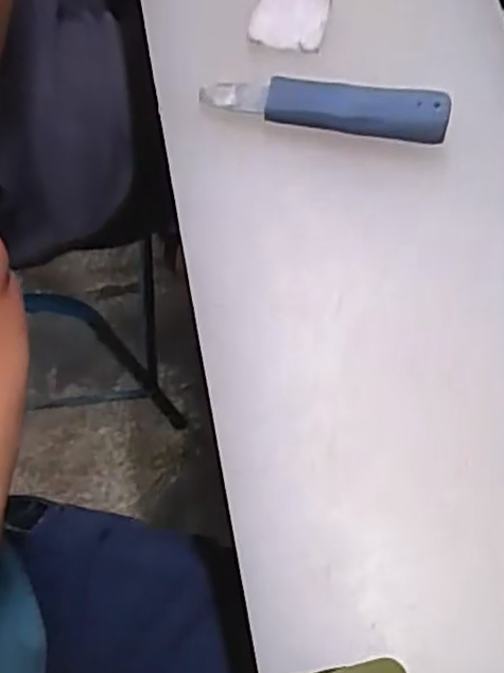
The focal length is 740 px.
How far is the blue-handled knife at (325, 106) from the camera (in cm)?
47.7
